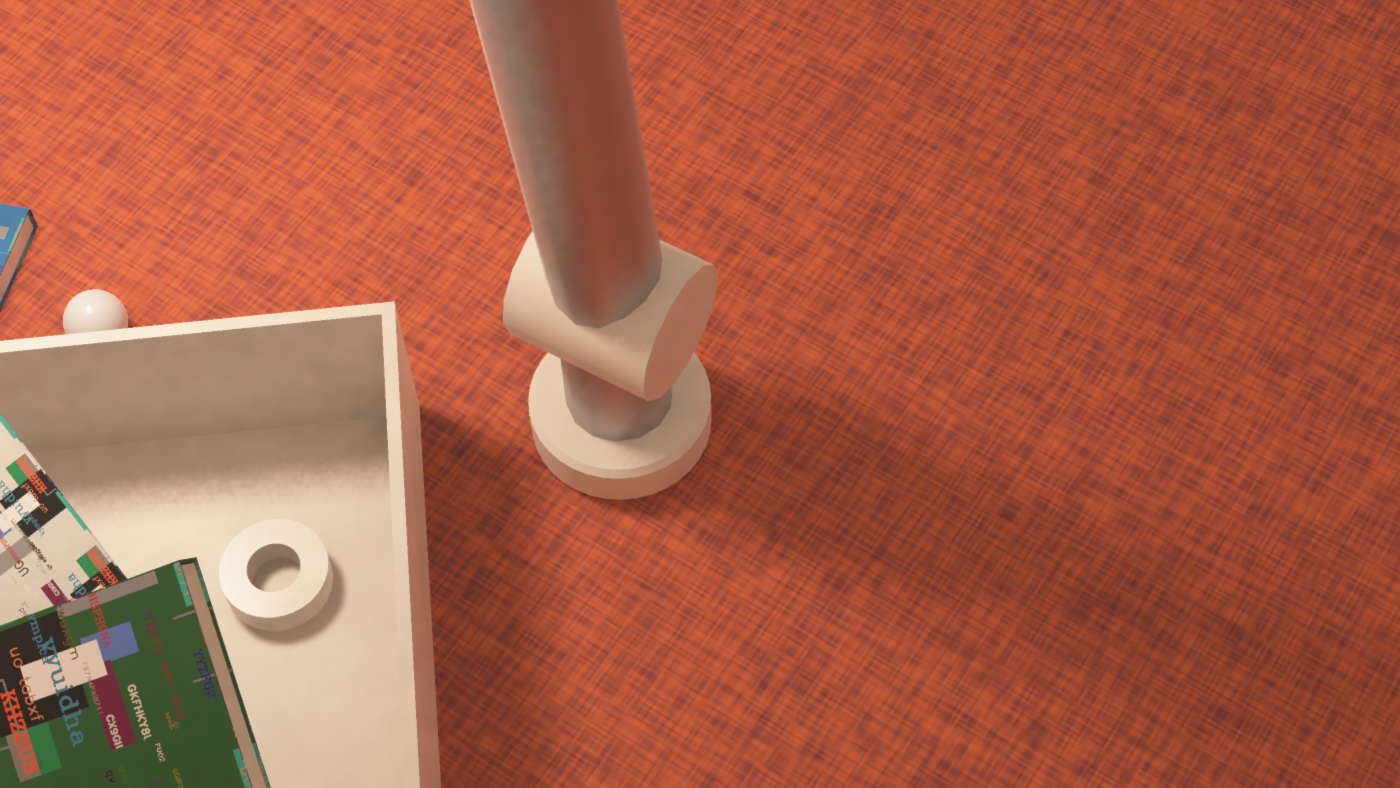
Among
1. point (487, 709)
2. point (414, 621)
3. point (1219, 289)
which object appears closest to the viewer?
point (414, 621)

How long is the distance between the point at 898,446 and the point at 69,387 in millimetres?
500

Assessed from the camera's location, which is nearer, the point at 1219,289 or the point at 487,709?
the point at 487,709

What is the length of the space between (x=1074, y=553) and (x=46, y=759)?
1.972ft

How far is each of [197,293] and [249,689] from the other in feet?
0.928

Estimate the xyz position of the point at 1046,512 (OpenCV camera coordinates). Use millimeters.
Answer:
(210, 72, 1392)

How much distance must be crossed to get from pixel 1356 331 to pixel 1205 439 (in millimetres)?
129

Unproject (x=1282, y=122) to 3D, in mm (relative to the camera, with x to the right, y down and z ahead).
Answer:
(389, -181, 1536)

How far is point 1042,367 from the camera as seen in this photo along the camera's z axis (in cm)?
144.3

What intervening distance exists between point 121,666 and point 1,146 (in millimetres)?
512

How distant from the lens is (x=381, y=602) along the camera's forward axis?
136.5 cm

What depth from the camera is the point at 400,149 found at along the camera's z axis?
1535mm

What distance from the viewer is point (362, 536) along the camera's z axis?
1.387 metres

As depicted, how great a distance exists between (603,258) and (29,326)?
469mm

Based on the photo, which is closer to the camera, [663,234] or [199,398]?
[199,398]

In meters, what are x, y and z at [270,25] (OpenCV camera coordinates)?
(-0.297, -0.255, 1.590)

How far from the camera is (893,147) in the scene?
1530 mm

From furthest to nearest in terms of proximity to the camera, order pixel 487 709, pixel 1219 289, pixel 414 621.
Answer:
pixel 1219 289 > pixel 487 709 > pixel 414 621

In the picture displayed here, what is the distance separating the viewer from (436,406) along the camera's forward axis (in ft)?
4.708

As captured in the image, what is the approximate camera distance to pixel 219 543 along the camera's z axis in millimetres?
1386

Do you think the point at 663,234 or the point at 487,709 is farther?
the point at 663,234

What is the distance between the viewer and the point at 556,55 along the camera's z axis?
1.020 m

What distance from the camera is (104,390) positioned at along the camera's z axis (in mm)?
1366
